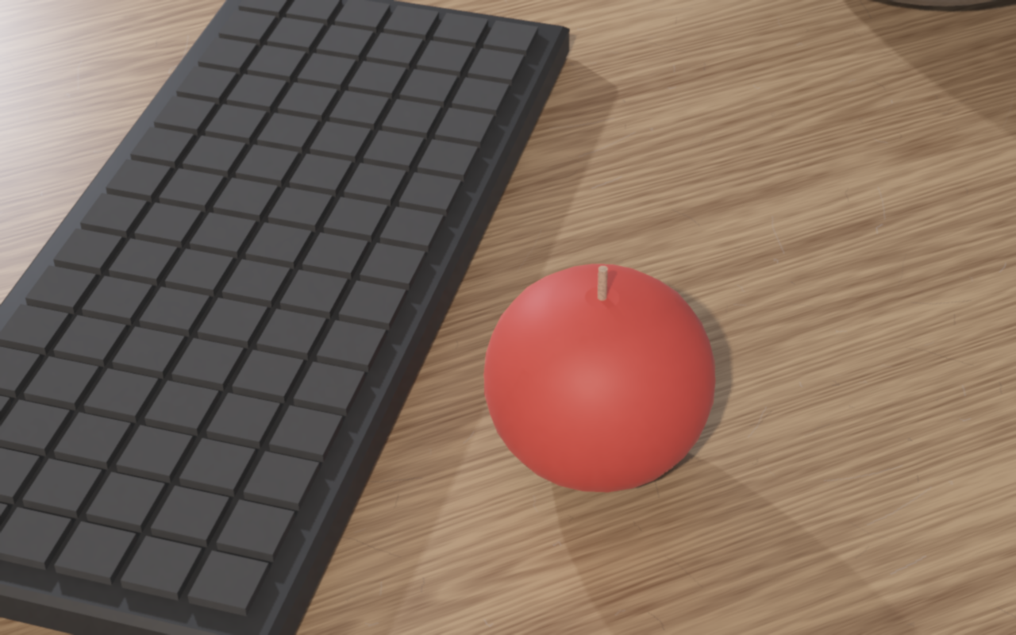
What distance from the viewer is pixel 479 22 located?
686mm

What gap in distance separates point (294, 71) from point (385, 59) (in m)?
0.033

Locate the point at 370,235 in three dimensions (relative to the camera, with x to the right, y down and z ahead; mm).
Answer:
(-44, -26, 594)

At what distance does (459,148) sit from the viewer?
628 millimetres

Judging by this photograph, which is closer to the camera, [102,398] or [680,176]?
[102,398]

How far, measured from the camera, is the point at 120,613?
485 millimetres

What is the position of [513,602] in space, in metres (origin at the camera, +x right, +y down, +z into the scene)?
(0.002, 0.077, 0.504)

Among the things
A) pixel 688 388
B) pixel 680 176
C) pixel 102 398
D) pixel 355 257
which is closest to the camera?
pixel 688 388

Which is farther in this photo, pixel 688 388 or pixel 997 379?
pixel 997 379

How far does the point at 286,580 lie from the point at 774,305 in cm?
18.9

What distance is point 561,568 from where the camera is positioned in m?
0.513

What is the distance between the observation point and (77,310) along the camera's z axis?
0.573m

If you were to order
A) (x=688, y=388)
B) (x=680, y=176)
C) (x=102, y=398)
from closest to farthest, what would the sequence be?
(x=688, y=388) < (x=102, y=398) < (x=680, y=176)

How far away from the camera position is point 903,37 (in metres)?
0.707

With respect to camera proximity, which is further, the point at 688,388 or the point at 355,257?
the point at 355,257

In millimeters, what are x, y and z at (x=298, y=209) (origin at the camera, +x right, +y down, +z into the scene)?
(-67, -35, 605)

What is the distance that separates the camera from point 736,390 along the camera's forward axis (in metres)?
0.565

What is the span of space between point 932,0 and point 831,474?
9.23 inches

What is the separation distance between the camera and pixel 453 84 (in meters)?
0.657

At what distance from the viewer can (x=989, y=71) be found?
689 millimetres

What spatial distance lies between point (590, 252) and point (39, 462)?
19.2 centimetres

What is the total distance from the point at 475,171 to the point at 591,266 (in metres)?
0.112

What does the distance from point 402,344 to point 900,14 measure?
27.1 cm
